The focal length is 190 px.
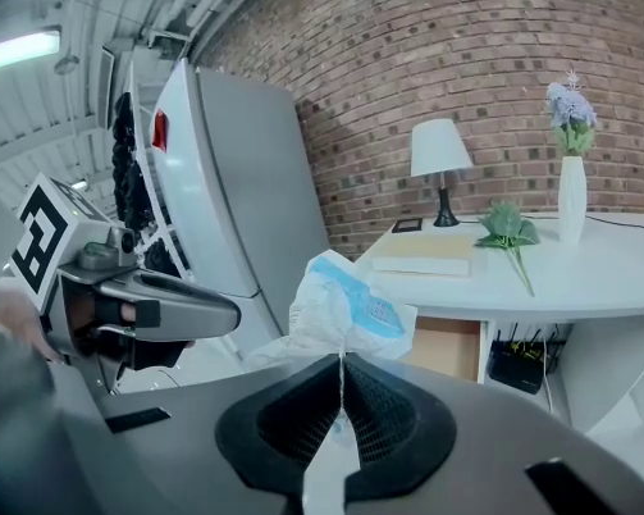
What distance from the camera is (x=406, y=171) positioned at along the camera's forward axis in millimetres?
749

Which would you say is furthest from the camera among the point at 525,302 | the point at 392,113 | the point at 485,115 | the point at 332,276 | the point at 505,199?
the point at 392,113

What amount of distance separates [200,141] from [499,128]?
104.9 cm

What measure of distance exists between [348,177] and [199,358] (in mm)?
1774

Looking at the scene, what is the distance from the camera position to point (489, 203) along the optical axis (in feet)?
1.97

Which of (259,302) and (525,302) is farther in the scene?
(259,302)

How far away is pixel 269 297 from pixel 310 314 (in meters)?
0.65

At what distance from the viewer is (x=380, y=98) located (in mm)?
669

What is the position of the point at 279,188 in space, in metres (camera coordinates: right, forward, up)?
(-0.180, 0.784, 0.284)

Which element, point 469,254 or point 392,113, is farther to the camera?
point 392,113

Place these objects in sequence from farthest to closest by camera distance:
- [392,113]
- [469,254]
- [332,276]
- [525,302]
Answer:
[392,113]
[469,254]
[525,302]
[332,276]

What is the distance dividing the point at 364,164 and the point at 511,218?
67.8 centimetres

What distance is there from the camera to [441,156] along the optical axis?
48.7 cm

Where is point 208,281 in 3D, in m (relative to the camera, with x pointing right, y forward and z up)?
(-0.522, 0.835, -0.106)

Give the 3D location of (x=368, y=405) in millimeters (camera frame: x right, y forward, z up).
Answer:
(20, 78, -71)

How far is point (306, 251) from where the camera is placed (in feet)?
3.00

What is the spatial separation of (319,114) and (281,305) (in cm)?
92.4

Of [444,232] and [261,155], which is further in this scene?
[261,155]

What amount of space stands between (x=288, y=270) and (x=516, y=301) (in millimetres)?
752

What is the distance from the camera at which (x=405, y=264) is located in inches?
15.34

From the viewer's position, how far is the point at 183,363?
1385 mm

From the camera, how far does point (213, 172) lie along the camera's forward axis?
1.813 ft

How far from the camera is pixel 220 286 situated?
76.7 centimetres
